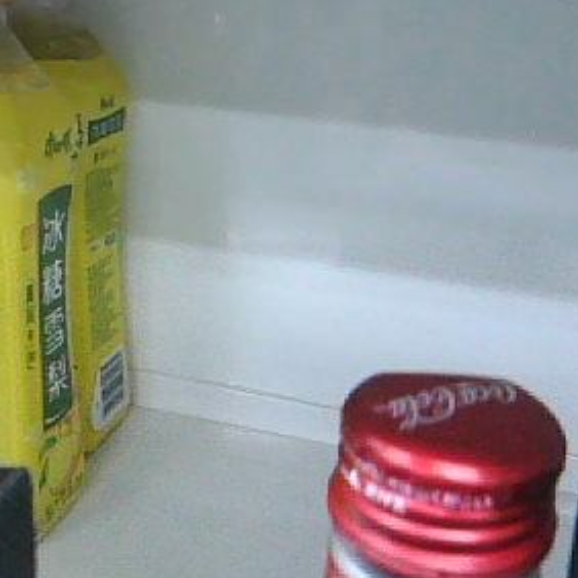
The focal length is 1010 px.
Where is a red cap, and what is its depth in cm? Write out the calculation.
Position in the image: (449, 460)
Edges: (338, 464), (554, 495)
Size in the image = √((554 − 338)² + (495 − 464)²) = 218 px
Real size ≈ 2.6 cm
Depth = focal length × real size ÷ size in the image = 1010 × 2.6 ÷ 218 = 12.0 cm
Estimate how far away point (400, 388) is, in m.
0.128
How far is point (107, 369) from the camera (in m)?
0.449
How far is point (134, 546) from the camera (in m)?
0.395
